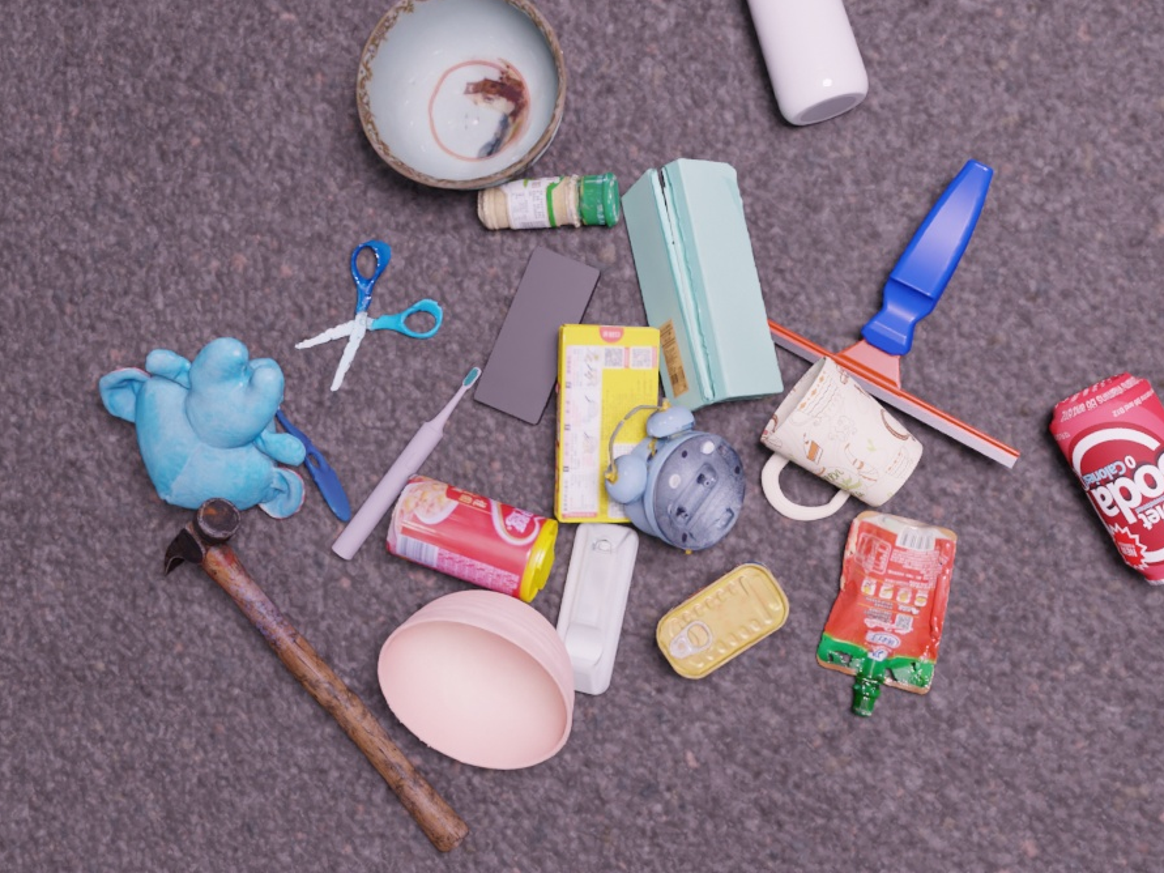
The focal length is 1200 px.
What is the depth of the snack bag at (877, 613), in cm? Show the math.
Edges: (911, 519), (861, 715)
Physical span ≈ 15.3 cm
Apparent span = sqrt((911 - 861)^2 + (715 - 519)^2) = 202 px
Distance from the camera = focal length * physical span / apparent span = 1200 * 15.3 / 202 = 90.9 cm
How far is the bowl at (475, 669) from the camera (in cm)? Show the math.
Edges: (377, 676), (573, 676)
Physical span ≈ 14.9 cm
Apparent span = 573 - 377 = 196 px
Distance from the camera = focal length * physical span / apparent span = 1200 * 14.9 / 196 = 91.2 cm
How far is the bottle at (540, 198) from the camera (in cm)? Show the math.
Edges: (477, 205), (619, 199)
Physical span ≈ 11.3 cm
Apparent span = sqrt((619 - 477)^2 + (205 - 199)^2) = 142 px
Distance from the camera = focal length * physical span / apparent span = 1200 * 11.3 / 142 = 95.5 cm
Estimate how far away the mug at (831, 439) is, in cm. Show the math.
Edges: (878, 401), (780, 513)
Physical span ≈ 11.2 cm
Apparent span = sqrt((878 - 780)^2 + (513 - 401)^2) = 149 px
Distance from the camera = focal length * physical span / apparent span = 1200 * 11.2 / 149 = 90.2 cm
